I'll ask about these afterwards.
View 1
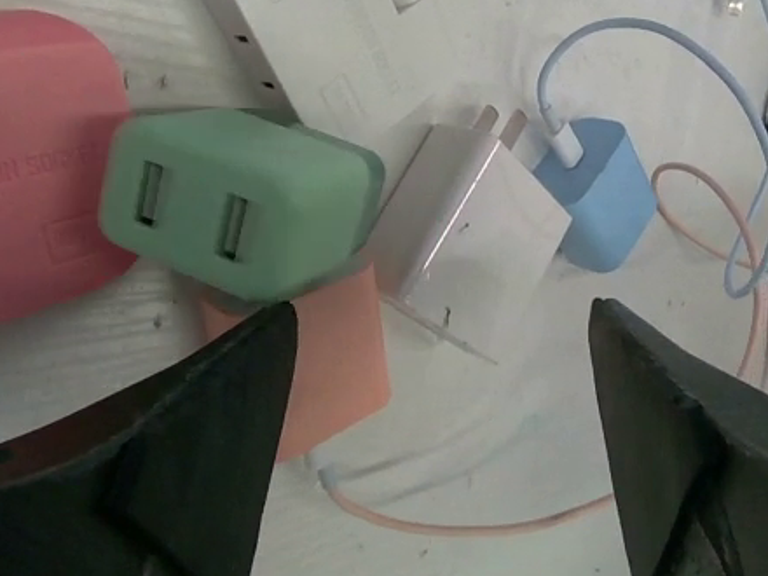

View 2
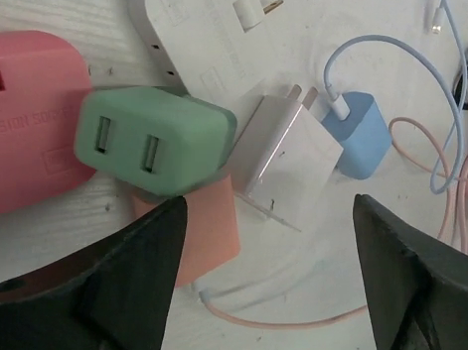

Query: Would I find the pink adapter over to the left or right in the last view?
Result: left
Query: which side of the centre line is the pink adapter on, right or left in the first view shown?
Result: left
